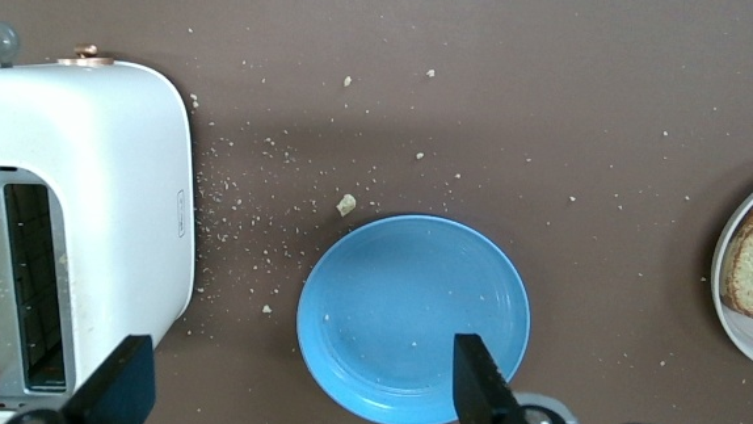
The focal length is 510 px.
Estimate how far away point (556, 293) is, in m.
0.448
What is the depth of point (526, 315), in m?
0.426
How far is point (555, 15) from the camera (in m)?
0.404
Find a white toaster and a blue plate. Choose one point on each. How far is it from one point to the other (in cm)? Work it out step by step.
White toaster: pixel (99, 173), depth ≈ 28.1 cm
Blue plate: pixel (412, 319), depth ≈ 45.0 cm
Gap across the image ≈ 24.1 cm
Depth gap = 45.0 − 28.1 = 16.9 cm
Straight-line distance = √(gap across the image² + depth gap²) = √(24.1² + 16.9²) = 29.4 cm
